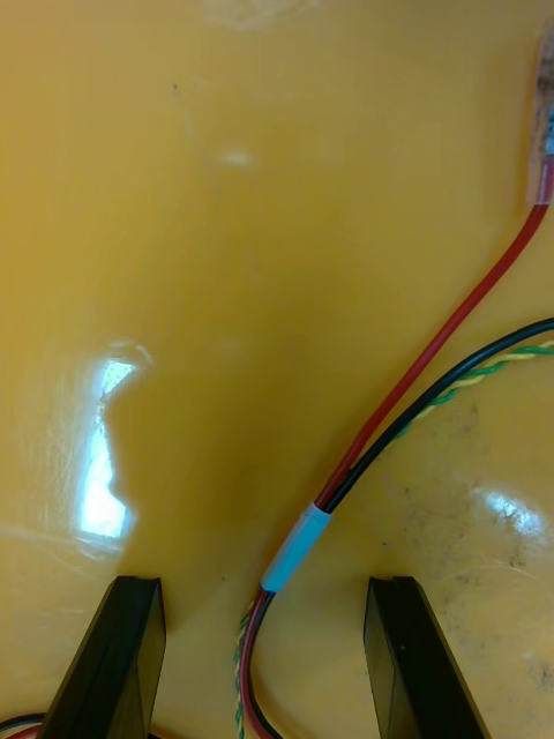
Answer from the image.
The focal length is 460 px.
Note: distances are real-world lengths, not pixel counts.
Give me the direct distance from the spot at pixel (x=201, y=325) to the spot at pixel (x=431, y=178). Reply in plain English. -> Around 4.3 cm, point to point.
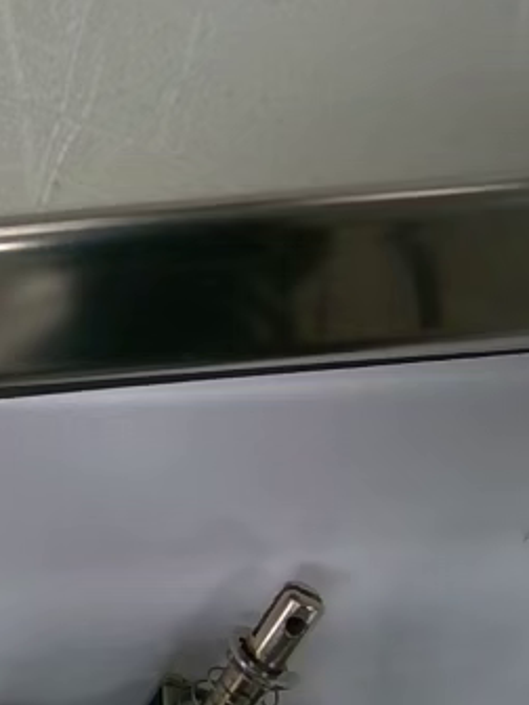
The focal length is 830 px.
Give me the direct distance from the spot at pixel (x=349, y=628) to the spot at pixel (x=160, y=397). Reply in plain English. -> Around 4.0 cm, point to point.
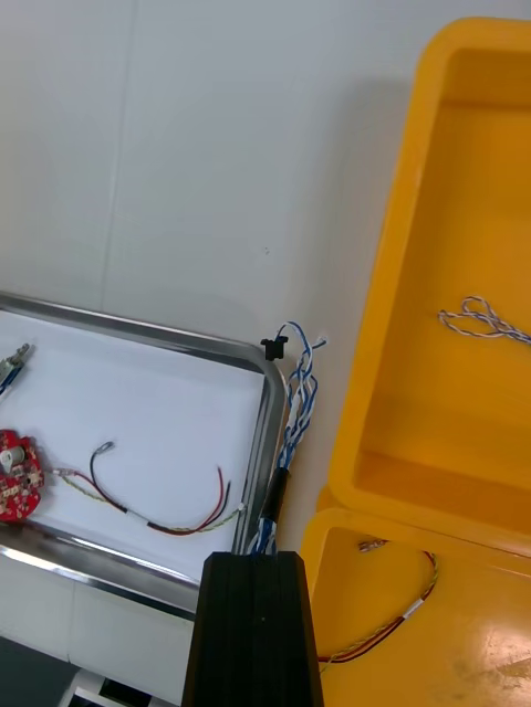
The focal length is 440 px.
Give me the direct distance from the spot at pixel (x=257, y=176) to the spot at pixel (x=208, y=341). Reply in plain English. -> Around 13.6 cm, point to point.
